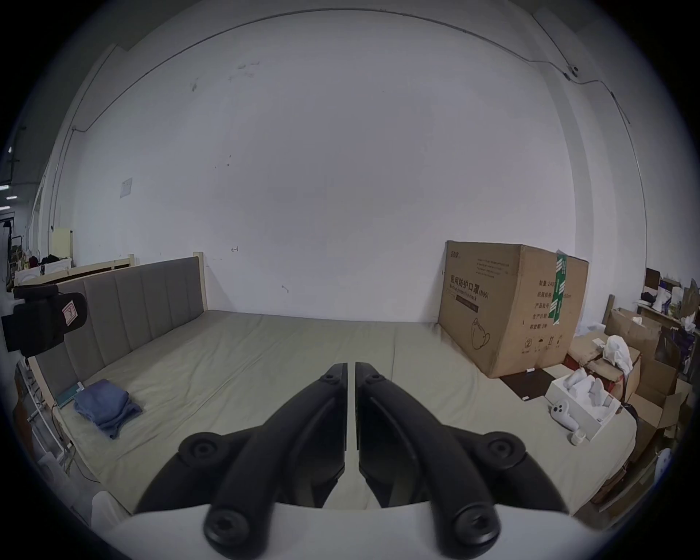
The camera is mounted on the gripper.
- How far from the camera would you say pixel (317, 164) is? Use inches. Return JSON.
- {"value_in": 40.4}
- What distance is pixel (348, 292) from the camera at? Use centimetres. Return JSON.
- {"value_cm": 115.8}
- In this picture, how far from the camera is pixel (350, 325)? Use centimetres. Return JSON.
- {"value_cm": 110.0}
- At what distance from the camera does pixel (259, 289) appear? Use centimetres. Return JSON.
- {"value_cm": 116.0}
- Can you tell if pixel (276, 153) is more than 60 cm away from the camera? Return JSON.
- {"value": true}
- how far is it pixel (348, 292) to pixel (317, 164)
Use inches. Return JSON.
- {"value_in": 29.5}
